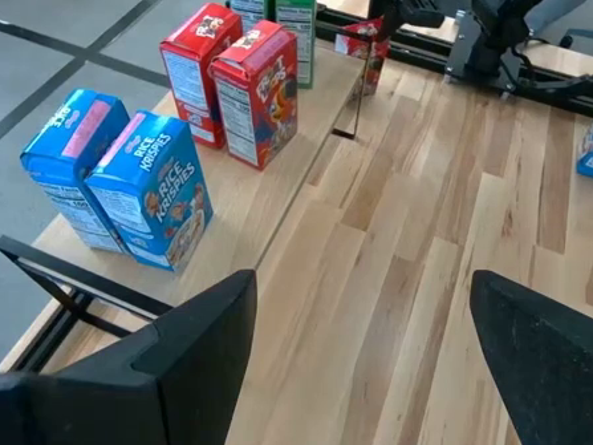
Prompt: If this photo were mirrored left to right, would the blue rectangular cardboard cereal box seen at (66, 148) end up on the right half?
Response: Yes

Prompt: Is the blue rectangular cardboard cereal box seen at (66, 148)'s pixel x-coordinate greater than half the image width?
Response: No

